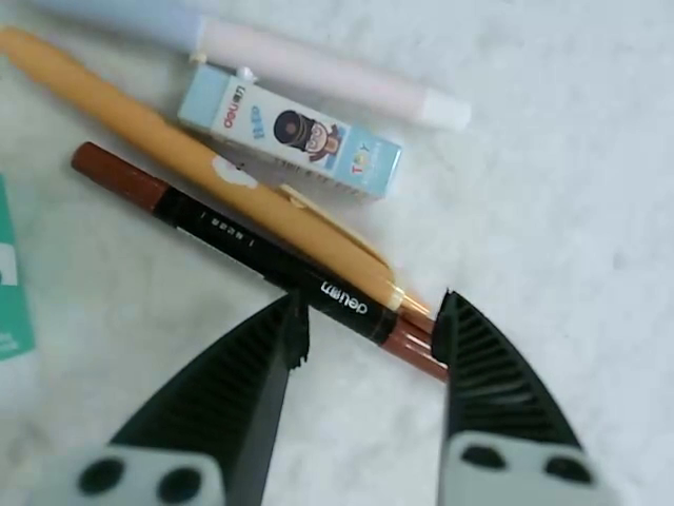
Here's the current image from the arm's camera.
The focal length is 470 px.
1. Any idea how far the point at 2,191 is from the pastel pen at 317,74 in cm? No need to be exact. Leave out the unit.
10
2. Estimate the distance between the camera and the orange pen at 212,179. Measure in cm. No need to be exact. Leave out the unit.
14
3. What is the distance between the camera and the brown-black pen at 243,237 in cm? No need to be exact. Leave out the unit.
14
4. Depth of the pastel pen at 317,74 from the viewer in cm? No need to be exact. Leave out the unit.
15
